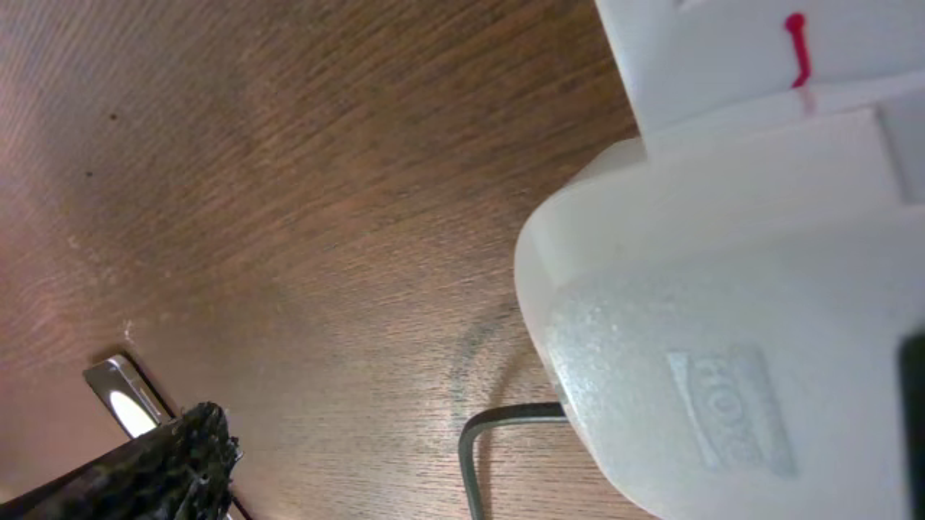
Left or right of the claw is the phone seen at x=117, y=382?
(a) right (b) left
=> (b)
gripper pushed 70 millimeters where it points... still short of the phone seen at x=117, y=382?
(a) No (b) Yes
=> (b)
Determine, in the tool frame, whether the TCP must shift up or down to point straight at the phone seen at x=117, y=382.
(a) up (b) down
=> (b)
